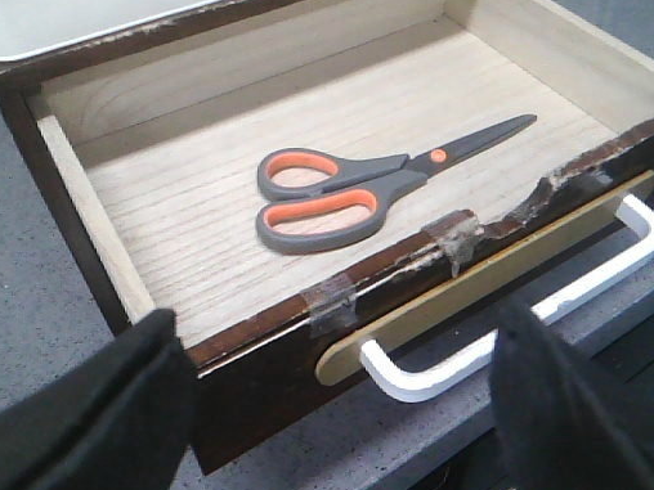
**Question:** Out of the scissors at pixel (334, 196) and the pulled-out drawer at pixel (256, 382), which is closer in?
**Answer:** pulled-out drawer

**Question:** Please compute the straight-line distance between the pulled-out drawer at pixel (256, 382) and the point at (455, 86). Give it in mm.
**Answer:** 273

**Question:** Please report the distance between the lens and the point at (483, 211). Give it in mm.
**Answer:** 357

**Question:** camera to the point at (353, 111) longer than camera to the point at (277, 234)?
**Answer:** Yep

